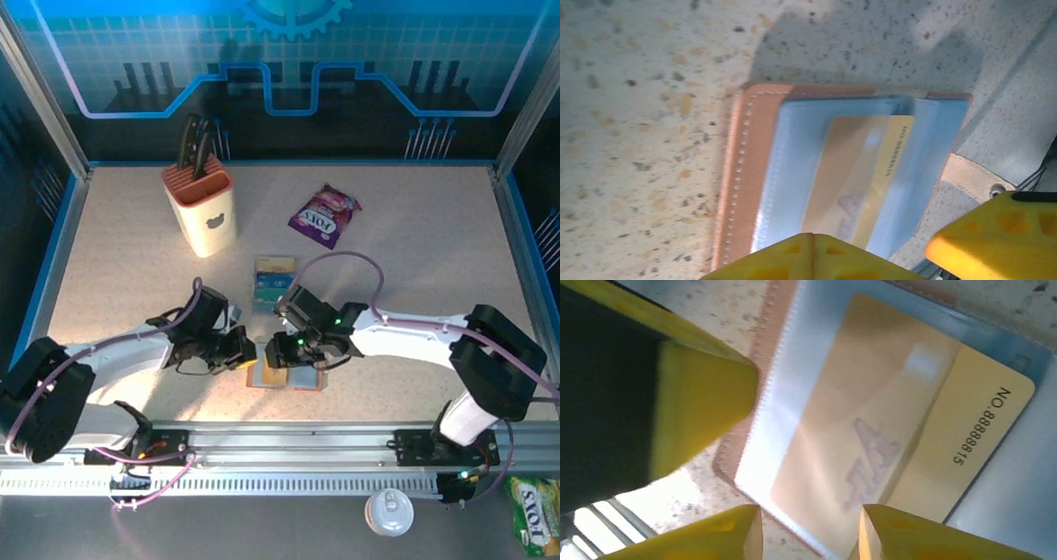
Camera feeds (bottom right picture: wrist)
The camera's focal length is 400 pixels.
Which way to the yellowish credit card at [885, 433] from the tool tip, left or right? right
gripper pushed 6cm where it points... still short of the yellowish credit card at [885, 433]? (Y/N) N
